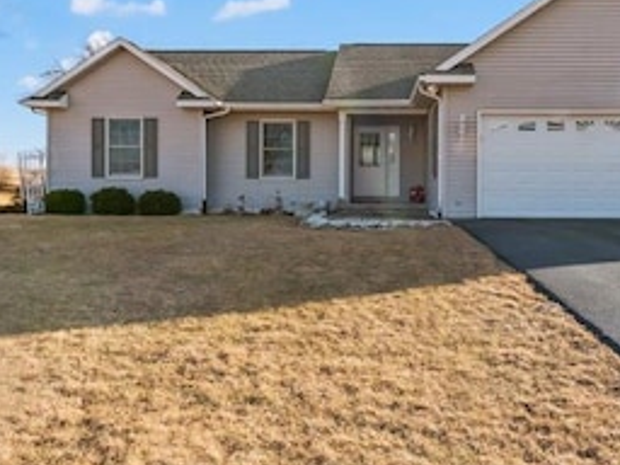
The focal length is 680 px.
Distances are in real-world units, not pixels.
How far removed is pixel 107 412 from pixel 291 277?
4344 mm

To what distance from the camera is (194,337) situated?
6.21 meters

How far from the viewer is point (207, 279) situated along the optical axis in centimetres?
870

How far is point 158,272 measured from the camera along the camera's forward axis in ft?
30.2

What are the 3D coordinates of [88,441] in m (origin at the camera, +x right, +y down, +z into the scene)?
(-1.28, 1.21, 4.19)

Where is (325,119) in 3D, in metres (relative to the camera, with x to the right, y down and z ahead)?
(0.49, -3.20, 18.77)

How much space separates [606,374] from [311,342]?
7.94ft

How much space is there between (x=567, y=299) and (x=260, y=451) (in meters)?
4.30

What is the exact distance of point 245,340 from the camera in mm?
6093

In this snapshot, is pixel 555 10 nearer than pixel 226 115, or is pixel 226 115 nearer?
pixel 555 10

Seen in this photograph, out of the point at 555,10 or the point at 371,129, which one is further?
the point at 371,129

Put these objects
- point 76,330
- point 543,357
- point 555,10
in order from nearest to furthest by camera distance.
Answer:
1. point 543,357
2. point 76,330
3. point 555,10

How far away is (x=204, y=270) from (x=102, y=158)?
34.2 ft

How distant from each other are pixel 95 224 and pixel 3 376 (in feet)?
34.5

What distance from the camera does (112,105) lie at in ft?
60.3

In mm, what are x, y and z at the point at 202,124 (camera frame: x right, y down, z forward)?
(-2825, -2936, 18221)

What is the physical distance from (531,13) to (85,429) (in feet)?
42.8

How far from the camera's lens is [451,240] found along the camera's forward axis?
37.2 feet

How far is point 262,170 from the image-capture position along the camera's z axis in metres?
19.0

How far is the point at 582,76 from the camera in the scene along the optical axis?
1414 centimetres

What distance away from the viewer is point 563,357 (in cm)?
534

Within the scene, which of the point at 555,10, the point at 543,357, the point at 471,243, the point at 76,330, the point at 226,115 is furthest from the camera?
the point at 226,115

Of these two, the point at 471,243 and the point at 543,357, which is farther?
the point at 471,243
